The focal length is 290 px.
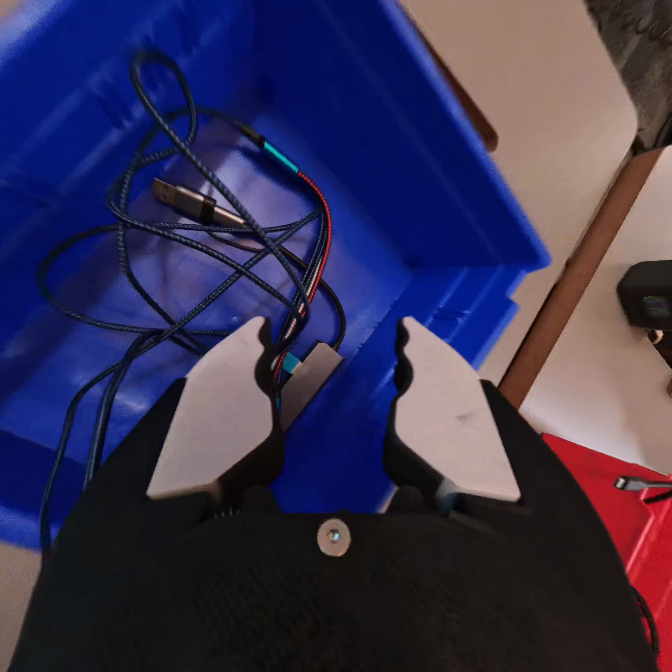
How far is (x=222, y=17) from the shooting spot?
5.28 inches

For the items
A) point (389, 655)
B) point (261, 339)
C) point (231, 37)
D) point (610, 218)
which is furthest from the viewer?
point (610, 218)

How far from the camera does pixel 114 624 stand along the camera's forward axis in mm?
40

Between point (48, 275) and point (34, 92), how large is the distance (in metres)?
0.10

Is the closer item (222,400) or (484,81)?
(222,400)

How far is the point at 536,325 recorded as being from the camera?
1.109 feet

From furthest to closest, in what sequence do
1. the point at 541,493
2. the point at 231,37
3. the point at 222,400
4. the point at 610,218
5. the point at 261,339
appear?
the point at 610,218 > the point at 231,37 > the point at 261,339 > the point at 222,400 > the point at 541,493

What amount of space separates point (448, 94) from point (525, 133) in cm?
21.4

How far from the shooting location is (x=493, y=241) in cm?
17.7

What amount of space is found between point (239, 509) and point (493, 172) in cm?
17.6

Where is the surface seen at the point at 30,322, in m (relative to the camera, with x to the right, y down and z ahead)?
(-0.177, -0.008, 0.166)

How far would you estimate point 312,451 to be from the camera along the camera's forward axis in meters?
0.21

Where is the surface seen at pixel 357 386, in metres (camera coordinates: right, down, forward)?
(0.016, 0.038, 0.216)

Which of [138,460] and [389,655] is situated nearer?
[389,655]

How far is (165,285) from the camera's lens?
0.19m

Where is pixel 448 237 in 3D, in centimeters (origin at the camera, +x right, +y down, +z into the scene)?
(7.8, -6.8, 19.9)

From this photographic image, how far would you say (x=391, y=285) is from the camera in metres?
0.25

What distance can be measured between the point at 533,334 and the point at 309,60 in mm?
337

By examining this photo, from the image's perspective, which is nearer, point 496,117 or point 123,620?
point 123,620

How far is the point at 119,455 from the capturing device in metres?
0.07

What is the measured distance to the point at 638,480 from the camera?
0.724ft

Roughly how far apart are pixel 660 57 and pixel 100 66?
2.39 metres

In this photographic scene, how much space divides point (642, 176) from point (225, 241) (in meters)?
0.46
